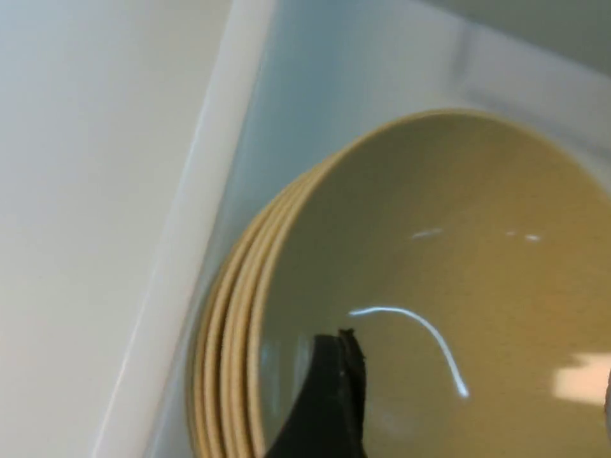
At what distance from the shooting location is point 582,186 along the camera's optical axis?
28.2 cm

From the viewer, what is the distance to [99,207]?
0.352 metres

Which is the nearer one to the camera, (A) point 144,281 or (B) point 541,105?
(A) point 144,281

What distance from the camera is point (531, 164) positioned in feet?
0.920

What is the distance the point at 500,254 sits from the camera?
0.308 m

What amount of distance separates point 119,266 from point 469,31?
0.330 meters

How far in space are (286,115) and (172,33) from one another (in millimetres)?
97

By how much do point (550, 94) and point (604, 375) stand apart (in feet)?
0.885

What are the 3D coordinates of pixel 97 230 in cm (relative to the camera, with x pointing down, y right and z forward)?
(0.1, -12.8, 34.8)

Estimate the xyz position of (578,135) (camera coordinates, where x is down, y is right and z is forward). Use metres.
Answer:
(-0.077, 0.223, 0.489)

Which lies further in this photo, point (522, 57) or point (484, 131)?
point (522, 57)

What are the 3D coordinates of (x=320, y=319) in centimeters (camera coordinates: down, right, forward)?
(4.7, 0.8, 29.8)

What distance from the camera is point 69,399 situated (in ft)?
1.052

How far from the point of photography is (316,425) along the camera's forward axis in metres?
0.083

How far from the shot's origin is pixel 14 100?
0.354m

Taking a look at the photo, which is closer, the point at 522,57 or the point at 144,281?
the point at 144,281

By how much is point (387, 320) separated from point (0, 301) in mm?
221

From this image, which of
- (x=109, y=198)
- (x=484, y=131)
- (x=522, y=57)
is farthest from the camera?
(x=522, y=57)

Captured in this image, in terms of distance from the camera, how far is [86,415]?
321 mm

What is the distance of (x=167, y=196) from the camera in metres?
0.365

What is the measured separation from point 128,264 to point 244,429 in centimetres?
16.6

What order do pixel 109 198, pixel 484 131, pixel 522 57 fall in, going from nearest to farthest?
pixel 484 131
pixel 109 198
pixel 522 57

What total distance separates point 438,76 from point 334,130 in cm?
10.8
